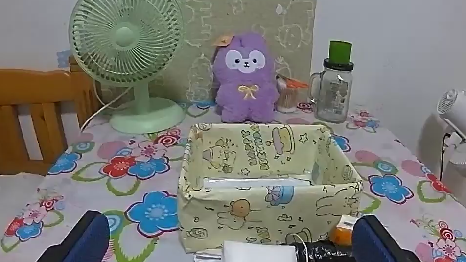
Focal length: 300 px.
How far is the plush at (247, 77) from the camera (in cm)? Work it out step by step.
Physical span: about 13.7 cm
Endpoints: (215, 81), (275, 75)
Span in pixels = sqrt((275 - 215)^2 + (81 - 75)^2) = 60 px
Depth = focal length * physical span / span in pixels = 300 * 13.7 / 60 = 68.5 cm
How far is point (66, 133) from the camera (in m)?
0.80
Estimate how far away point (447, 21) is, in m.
0.73
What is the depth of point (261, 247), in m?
0.25
